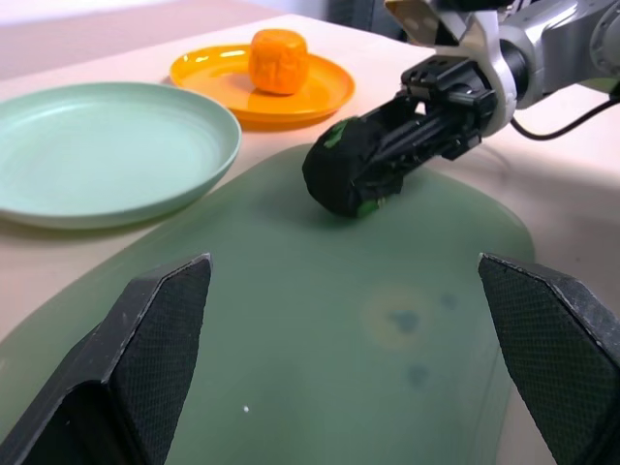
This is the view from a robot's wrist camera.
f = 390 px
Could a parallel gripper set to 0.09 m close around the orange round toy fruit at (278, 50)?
Yes.

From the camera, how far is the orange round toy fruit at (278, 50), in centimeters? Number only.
37.7

